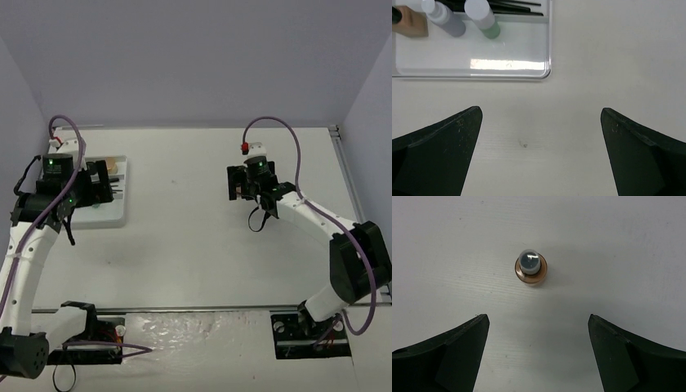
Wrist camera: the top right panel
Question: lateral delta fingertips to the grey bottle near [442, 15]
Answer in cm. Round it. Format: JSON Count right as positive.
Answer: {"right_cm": -14}

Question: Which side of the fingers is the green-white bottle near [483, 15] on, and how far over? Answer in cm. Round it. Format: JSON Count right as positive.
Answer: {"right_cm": -8}

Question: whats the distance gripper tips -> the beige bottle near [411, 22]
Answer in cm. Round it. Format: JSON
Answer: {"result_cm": 27}

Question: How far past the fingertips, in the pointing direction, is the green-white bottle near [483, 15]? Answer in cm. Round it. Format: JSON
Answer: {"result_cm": 14}

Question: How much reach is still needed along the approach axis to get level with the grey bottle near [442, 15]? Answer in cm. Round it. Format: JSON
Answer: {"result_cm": 16}

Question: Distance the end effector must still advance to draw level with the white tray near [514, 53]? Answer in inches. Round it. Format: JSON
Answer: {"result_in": 8}

